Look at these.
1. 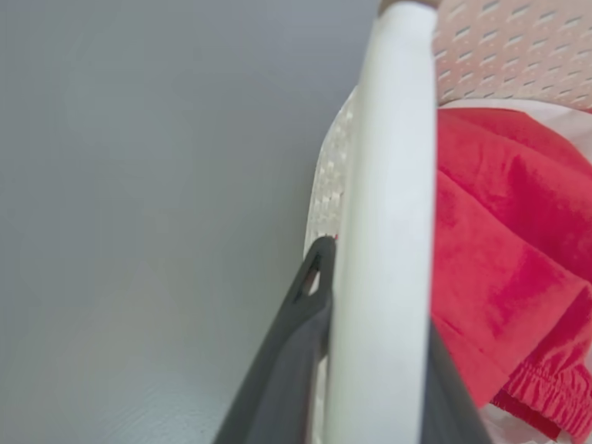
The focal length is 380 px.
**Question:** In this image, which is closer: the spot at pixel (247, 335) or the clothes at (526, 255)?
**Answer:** the clothes at (526, 255)

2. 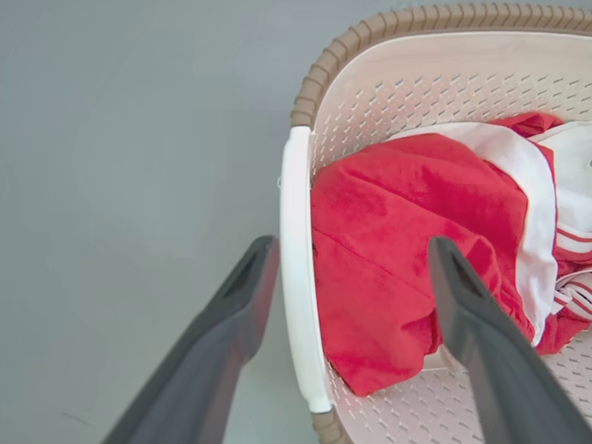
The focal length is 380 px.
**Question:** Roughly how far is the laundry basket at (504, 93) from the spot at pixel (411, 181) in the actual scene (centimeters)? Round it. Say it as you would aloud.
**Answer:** ten centimetres

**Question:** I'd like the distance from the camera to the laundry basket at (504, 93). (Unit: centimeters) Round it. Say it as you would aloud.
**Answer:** twenty-three centimetres

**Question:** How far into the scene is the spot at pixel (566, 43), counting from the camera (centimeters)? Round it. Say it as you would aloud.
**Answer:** twenty centimetres

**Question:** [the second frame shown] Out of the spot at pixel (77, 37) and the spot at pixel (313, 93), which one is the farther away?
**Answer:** the spot at pixel (77, 37)

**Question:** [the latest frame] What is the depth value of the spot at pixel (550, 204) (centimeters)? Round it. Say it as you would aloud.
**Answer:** twenty-two centimetres

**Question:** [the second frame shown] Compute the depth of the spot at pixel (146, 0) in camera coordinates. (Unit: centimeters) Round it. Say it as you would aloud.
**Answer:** thirty centimetres

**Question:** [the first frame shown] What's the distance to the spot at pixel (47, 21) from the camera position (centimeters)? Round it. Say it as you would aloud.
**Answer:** eighteen centimetres

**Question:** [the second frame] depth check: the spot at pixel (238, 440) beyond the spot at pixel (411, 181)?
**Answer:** yes

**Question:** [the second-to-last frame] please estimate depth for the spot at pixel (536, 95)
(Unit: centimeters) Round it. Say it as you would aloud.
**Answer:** seventeen centimetres

